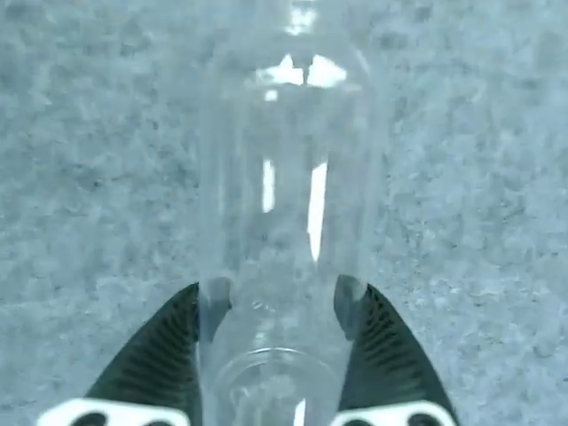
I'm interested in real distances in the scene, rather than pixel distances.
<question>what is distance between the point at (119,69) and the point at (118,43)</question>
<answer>8 mm.</answer>
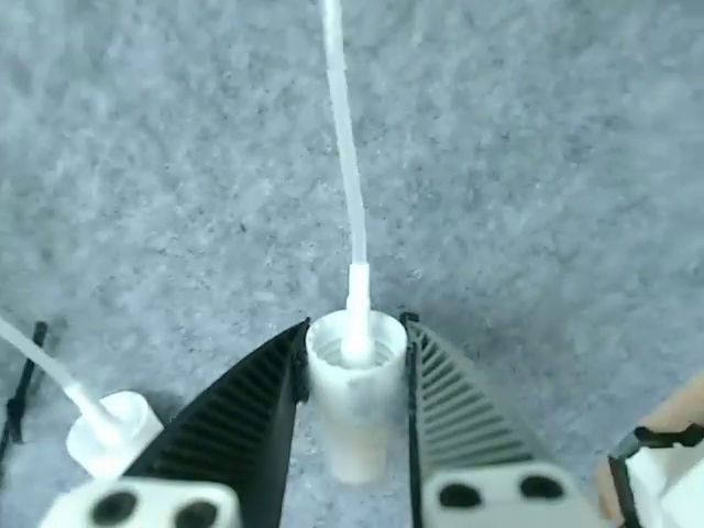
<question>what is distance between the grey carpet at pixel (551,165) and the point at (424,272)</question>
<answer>44 mm.</answer>
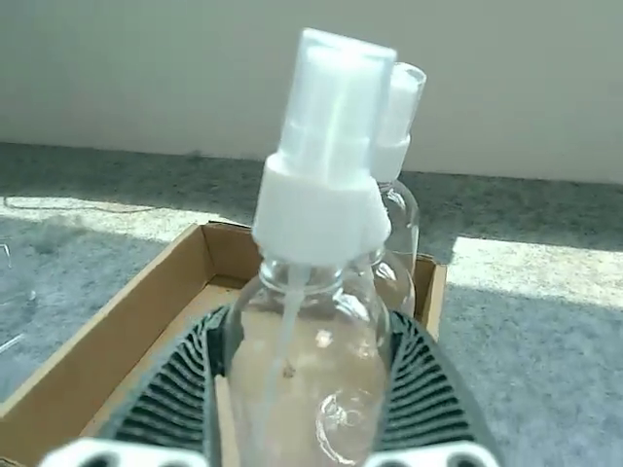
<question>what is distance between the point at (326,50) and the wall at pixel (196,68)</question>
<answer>380 mm.</answer>
